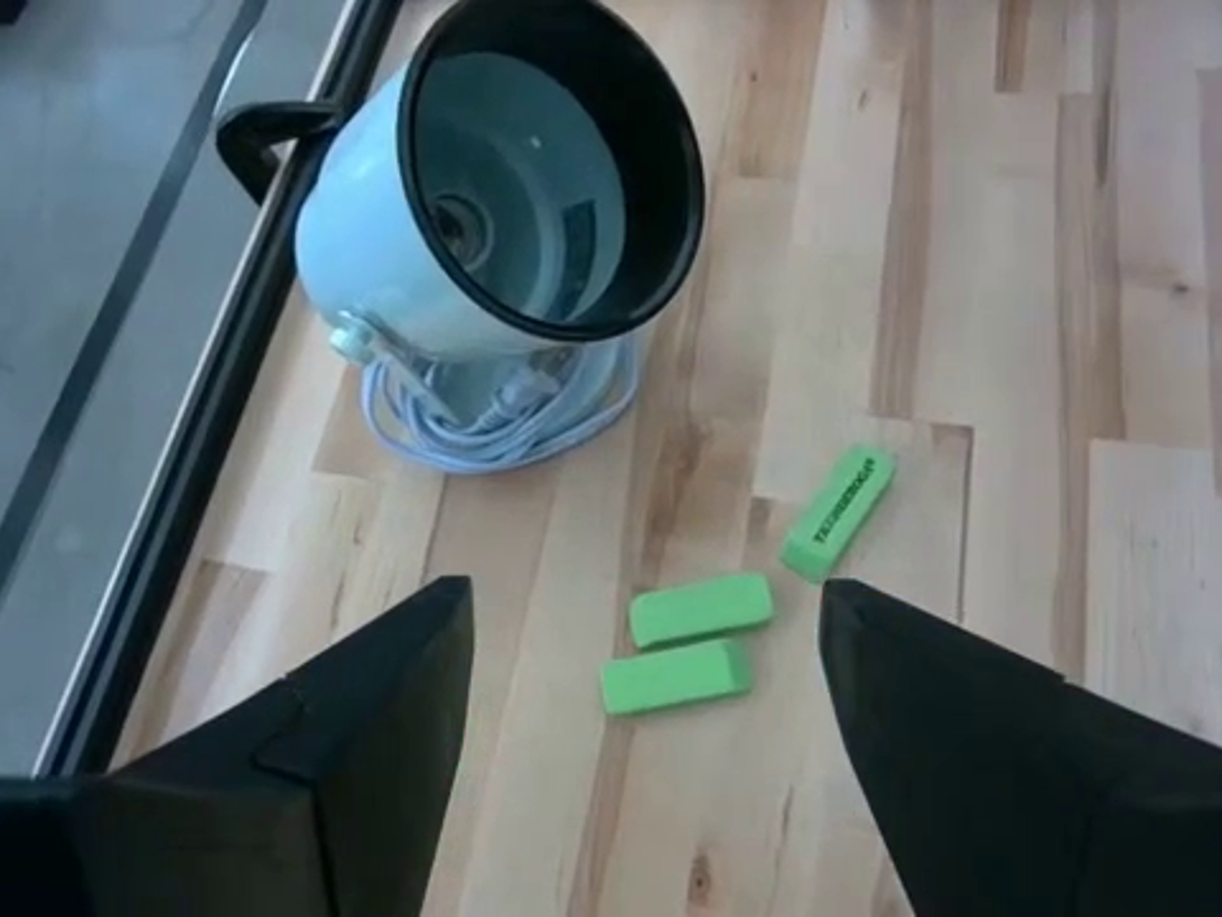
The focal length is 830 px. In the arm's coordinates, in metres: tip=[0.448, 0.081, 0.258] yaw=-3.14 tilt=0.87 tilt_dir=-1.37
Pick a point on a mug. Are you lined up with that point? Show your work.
Mug: at (512, 177)
Where the gripper would land if it went straight down: (740, 810)
Offset right in the image ≈ -0.067 m
Offset up in the image ≈ 0.238 m
Image right, in the arm's axes = (cos(yaw), sin(yaw)) = (cos(-3.14), sin(-3.14)) = (-1.000, -0.002)
Image up, in the arm's axes = (-sin(yaw), cos(yaw)) = (0.002, -1.000)
Move = offset right · image right + offset up · image up = -0.067 · (-1.000, -0.002) + 0.238 · (0.002, -1.000) = (0.067, -0.238) m
New position = tip + move = (0.448, 0.081) + (0.067, -0.238) = (0.515, -0.157) m
Length of the move = √(0.067² + (-0.238)²) = 0.247 m
Lined up (within 0.02 m)? 0.247 ≥ 0.02, so no
